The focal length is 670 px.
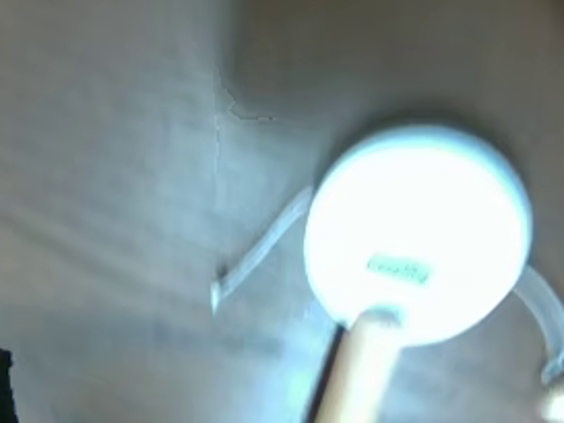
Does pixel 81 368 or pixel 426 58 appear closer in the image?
pixel 426 58

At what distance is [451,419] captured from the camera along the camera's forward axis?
185 millimetres

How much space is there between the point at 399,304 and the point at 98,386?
91 millimetres

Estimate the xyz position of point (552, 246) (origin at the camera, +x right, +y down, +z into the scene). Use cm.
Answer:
(6.5, 0.8, 16.2)

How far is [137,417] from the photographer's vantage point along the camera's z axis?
19.7 centimetres

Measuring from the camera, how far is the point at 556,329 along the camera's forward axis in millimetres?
170

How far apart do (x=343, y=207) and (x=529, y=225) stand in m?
0.045

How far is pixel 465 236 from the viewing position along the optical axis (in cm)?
15.0

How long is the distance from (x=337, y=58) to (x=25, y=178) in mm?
85

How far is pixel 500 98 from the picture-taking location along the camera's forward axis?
14.9 cm

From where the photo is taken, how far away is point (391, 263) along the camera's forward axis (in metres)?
0.155

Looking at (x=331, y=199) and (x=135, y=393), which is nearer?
(x=331, y=199)

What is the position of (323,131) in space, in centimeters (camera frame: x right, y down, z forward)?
(1.0, -1.9, 15.7)

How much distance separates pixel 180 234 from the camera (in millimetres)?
172

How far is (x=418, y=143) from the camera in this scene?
0.145 metres

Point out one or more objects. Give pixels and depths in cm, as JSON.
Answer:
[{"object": "white-headed toy", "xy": [418, 236], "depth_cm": 15.1}, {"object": "wooden handle", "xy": [343, 409], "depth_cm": 16.7}]
